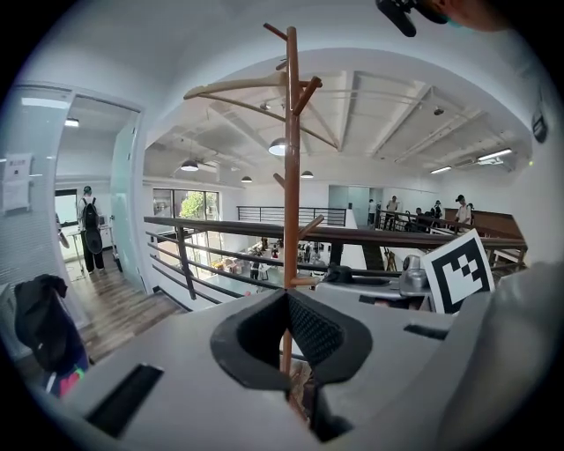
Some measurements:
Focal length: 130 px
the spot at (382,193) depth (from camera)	5.10 metres
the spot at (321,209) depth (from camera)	5.81 metres
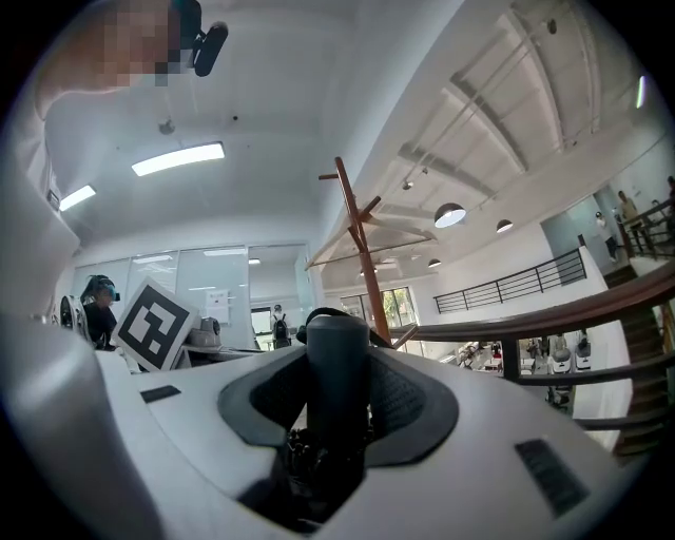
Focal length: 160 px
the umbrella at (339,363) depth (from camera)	0.08 metres
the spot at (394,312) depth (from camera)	5.99 metres
